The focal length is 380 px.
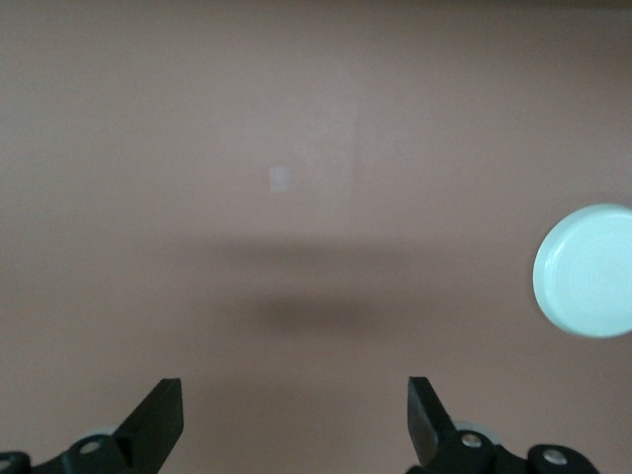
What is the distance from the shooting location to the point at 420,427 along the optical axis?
0.131m

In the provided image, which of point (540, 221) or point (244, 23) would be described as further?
point (540, 221)

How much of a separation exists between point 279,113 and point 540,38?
1.084 feet

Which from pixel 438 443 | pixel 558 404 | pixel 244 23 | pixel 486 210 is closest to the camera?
pixel 438 443

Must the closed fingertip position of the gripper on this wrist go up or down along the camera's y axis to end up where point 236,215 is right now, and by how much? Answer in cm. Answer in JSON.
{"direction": "up", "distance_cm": 9.5}

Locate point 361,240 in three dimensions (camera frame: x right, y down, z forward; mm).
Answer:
(55, -1, 495)

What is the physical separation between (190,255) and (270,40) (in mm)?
283

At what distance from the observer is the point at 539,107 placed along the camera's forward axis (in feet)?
1.553

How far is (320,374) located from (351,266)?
0.157m

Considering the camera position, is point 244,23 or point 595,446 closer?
point 244,23

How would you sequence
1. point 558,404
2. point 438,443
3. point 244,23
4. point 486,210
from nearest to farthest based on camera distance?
point 438,443 < point 244,23 < point 486,210 < point 558,404

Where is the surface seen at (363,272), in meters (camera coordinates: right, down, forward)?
(0.059, 0.040, 0.502)

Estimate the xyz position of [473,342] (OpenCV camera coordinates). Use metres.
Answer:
(0.210, 0.137, 0.519)

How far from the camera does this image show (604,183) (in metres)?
0.490

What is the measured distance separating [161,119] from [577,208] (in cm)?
54.2

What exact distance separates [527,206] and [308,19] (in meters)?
0.361

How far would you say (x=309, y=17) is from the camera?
45.4 cm

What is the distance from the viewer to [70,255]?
493 millimetres

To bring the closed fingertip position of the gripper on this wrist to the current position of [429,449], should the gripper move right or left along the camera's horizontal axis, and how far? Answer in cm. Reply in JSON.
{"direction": "right", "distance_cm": 4.5}

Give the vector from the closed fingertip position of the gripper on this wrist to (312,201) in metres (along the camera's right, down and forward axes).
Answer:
(0.002, -0.112, 0.323)

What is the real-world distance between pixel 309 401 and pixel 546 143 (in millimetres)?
460

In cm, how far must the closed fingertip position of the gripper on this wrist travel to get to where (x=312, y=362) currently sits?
36.9

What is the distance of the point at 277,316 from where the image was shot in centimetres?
50.9

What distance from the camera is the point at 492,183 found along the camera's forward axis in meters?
0.487

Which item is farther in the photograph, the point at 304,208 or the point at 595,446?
the point at 595,446

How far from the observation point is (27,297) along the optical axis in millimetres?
501

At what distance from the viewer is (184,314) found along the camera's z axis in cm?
50.7
